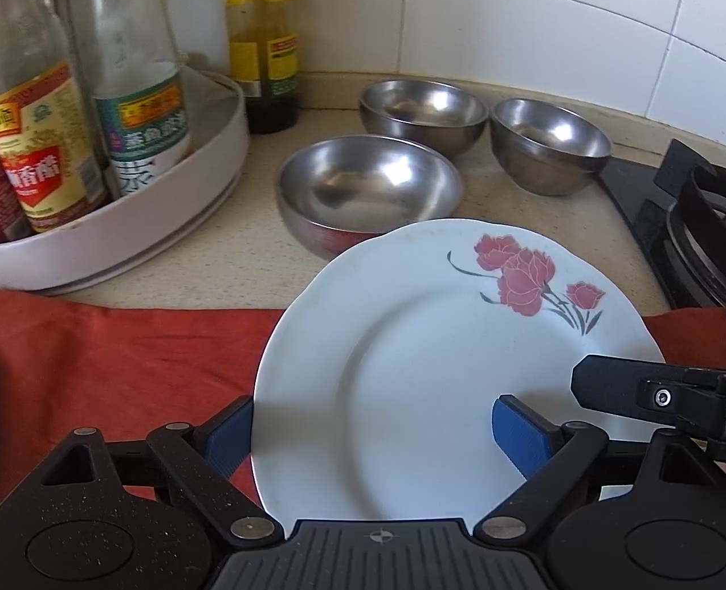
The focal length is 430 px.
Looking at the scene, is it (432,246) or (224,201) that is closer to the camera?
(432,246)

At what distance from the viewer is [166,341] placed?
229 millimetres

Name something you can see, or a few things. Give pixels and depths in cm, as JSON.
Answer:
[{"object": "red cloth", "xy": [114, 352], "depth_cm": 21.9}, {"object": "white turntable rack", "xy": [114, 249], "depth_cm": 24.6}, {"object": "dark bottle", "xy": [265, 44], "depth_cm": 33.3}]

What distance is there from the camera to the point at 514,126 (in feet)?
1.155

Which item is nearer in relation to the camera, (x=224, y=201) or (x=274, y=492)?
(x=274, y=492)

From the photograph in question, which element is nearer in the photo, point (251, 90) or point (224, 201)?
point (224, 201)

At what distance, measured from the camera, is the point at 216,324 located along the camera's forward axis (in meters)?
0.239

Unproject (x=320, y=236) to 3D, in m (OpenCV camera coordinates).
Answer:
(-0.023, -0.031, 0.227)

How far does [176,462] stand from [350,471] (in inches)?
2.87

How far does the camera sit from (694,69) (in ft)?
1.188

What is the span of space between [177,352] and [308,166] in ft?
0.477

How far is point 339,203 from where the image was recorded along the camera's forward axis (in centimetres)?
27.3

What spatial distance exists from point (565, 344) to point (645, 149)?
0.454 metres

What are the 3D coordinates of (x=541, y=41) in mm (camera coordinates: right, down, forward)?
(196, -286, 384)

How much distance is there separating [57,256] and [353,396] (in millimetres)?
217

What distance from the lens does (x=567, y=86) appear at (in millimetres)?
419

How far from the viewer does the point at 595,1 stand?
33.5 cm

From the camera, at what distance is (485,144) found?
405 millimetres
